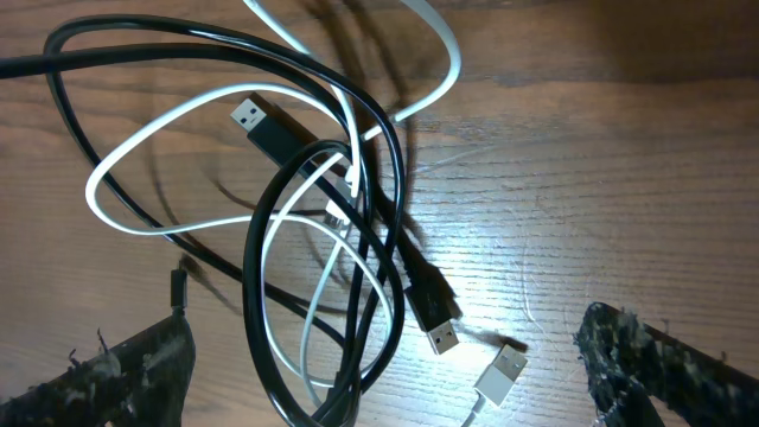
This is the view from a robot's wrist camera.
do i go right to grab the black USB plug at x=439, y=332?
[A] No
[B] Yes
B
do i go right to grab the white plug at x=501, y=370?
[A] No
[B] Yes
B
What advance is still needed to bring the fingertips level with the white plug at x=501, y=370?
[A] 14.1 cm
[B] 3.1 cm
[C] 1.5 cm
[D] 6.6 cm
D
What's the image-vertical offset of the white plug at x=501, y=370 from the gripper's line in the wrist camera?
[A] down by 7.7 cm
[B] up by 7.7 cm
A
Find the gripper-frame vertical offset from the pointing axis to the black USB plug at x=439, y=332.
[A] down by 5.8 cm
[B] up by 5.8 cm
A
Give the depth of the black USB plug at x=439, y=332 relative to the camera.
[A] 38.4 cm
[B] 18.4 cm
B
